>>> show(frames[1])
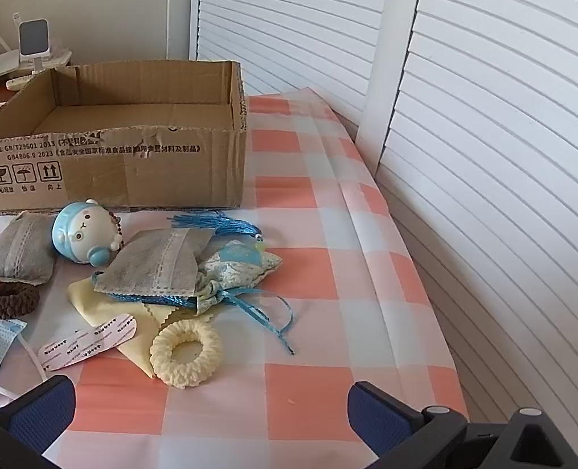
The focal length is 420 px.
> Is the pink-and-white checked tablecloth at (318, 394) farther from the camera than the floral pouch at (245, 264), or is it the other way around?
The floral pouch sits farther back.
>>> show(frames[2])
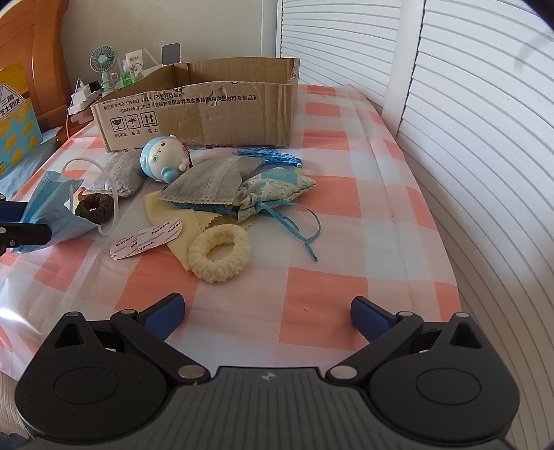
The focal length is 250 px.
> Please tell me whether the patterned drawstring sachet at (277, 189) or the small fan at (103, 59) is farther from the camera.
The small fan is the farther one.
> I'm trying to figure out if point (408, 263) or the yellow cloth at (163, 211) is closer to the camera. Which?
point (408, 263)
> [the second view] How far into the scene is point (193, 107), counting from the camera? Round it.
I'd estimate 25 centimetres.
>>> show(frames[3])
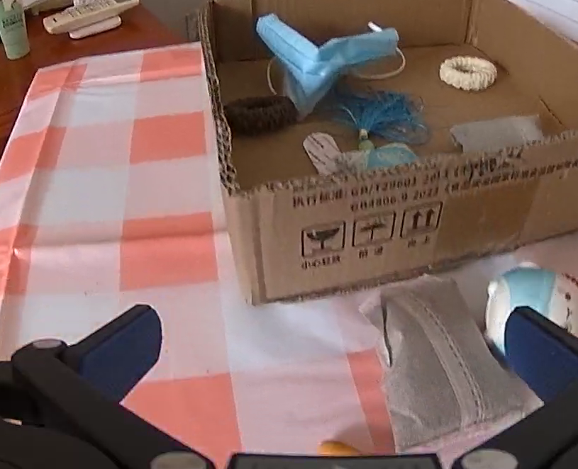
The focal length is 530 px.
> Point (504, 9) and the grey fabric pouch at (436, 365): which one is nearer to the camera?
I'd say the grey fabric pouch at (436, 365).
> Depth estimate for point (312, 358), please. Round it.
Approximately 25 centimetres.
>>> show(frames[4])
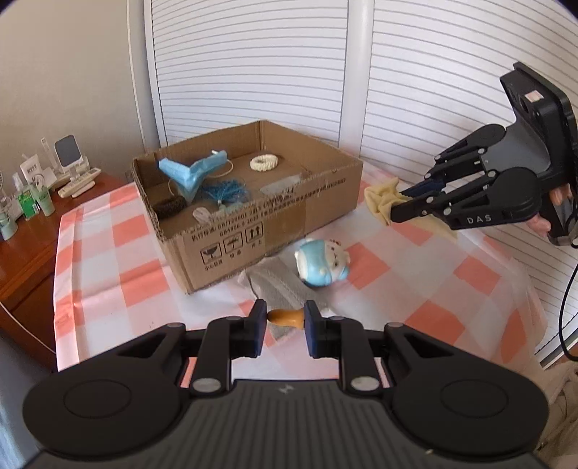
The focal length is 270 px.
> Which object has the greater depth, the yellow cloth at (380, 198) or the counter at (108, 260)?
The counter is further away.
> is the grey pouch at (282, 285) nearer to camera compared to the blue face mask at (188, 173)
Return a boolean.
true
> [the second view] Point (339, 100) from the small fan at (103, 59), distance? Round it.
Best guess: 80 centimetres.
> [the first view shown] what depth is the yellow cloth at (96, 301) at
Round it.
Somewhere near 26 centimetres.
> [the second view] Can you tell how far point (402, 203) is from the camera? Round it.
Roughly 22 centimetres from the viewpoint.
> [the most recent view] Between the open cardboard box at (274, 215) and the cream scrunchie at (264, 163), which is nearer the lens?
Pretty sure it's the open cardboard box.
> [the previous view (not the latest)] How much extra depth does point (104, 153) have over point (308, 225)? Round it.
Point (104, 153) is farther by 13 centimetres.
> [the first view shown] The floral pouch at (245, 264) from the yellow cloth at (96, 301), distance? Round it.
Looks like 10 centimetres.
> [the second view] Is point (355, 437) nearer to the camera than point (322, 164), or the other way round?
It looks like point (355, 437) is nearer.
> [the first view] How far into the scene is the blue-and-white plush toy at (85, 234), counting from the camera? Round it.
It's roughly 27 centimetres from the lens.
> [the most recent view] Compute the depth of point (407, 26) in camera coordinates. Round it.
Roughly 33 centimetres from the viewpoint.
